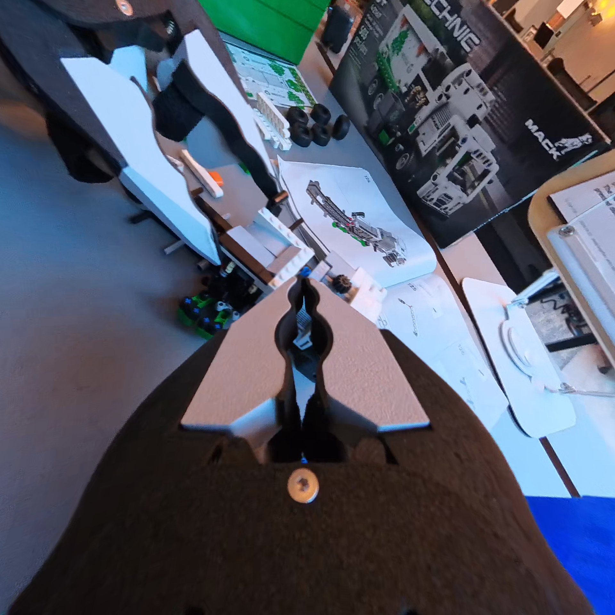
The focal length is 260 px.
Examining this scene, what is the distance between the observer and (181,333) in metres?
0.18

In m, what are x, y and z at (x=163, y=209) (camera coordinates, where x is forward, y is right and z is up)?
(0.135, -0.076, 0.051)

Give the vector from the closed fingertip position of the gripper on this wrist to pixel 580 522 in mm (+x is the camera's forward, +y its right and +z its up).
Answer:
(57, 222, -190)

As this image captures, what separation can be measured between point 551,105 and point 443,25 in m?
0.17

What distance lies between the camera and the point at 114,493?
5.2cm

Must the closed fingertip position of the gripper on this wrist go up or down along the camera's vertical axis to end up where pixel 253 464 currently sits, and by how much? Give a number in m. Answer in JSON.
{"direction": "down", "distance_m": 0.049}

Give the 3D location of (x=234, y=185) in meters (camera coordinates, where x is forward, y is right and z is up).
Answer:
(0.261, -0.074, 0.123)

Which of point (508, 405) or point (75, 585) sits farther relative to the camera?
point (508, 405)

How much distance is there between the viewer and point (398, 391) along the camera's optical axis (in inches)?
2.85

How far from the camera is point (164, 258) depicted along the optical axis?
0.20 m

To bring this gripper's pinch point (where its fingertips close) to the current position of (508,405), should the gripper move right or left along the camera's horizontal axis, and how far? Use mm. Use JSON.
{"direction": "right", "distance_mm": 254}

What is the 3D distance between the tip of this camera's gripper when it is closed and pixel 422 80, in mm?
394

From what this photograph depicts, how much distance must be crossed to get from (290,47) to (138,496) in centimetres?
57.7

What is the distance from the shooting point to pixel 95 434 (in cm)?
13.9

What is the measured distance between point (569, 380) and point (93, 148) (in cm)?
305.2

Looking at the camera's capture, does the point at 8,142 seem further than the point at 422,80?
No

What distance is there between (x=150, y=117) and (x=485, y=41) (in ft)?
1.30

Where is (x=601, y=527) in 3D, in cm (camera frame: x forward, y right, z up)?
(19.7, 22.4, -16.8)

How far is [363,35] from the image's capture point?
391 mm

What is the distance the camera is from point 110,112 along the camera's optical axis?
114mm

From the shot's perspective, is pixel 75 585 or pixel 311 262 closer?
pixel 75 585

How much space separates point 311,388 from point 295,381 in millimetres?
14

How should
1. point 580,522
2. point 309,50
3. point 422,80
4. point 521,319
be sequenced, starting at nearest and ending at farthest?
point 580,522
point 422,80
point 521,319
point 309,50

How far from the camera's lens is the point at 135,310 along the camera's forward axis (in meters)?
0.17

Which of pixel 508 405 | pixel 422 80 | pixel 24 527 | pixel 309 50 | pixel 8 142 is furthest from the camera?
pixel 309 50

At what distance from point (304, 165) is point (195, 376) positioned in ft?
1.06

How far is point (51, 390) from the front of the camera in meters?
0.14
